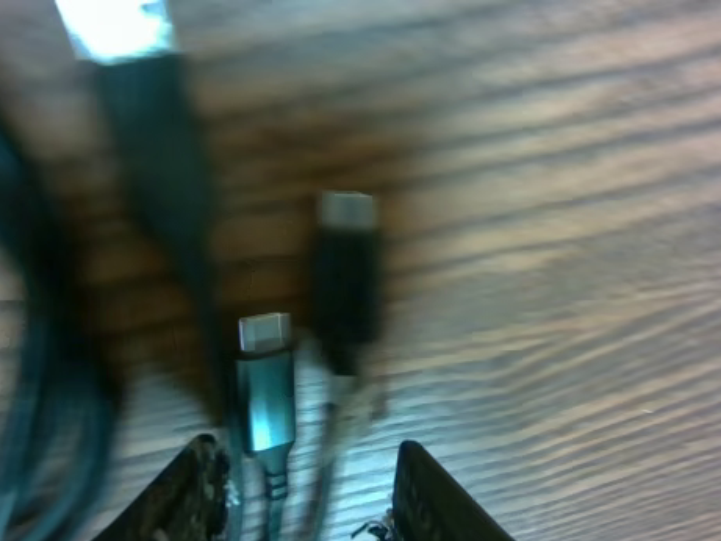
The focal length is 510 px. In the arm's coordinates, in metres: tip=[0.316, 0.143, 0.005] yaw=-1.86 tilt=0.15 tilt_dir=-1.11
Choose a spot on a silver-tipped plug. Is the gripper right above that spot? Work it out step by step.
Silver-tipped plug: at (265, 383)
Going straight down, the gripper lands at: (310, 425)
Gap right in the image ≈ -0.009 m
Gap up in the image ≈ 0.014 m
Image right, in the arm's axes = (cos(yaw), sin(yaw)) = (cos(-1.86), sin(-1.86)) = (-0.285, -0.958)
Image up, in the arm's axes = (-sin(yaw), cos(yaw)) = (0.958, -0.285)
Move = gap right × image right + gap up × image up = -0.009 × (-0.285, -0.958) + 0.014 × (0.958, -0.285) = (0.016, 0.005) m
Goal = tip + move = (0.316, 0.143) + (0.016, 0.005) = (0.332, 0.148) m
Length of the move = √(0.016² + 0.005²) = 0.017 m
Lined up (within 0.02 m)? 0.017 < 0.02, so yes
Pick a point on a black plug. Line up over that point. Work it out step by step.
Black plug: at (347, 274)
Going straight down, the gripper lands at: (310, 425)
Gap right in the image ≈ 0.008 m
Gap up in the image ≈ 0.034 m
Image right, in the arm's axes = (cos(yaw), sin(yaw)) = (cos(-1.86), sin(-1.86)) = (-0.285, -0.958)
Image up, in the arm's axes = (-sin(yaw), cos(yaw)) = (0.958, -0.285)
Move = gap right × image right + gap up × image up = 0.008 × (-0.285, -0.958) + 0.034 × (0.958, -0.285) = (0.030, -0.017) m
Goal = tip + move = (0.316, 0.143) + (0.030, -0.017) = (0.346, 0.126) m
Length of the move = √(0.030² + (-0.017)²) = 0.034 m
Lined up to begin with (within 0.02 m)? 0.034 ≥ 0.02, so no
